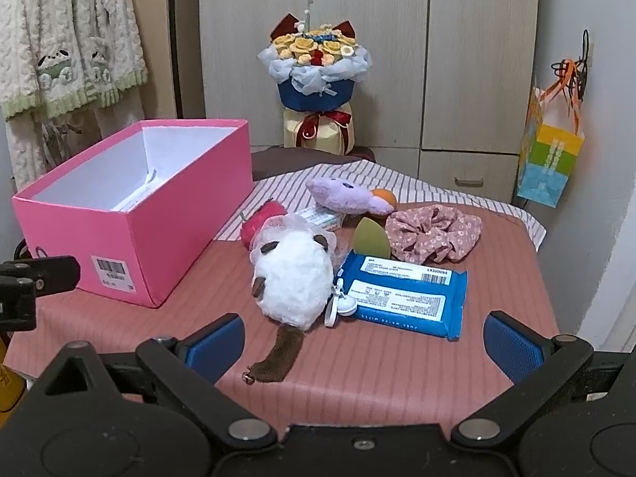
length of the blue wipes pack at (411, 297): 11.7cm.
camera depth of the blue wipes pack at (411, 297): 36.5cm.
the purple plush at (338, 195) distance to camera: 46.8cm.
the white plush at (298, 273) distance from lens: 32.5cm.
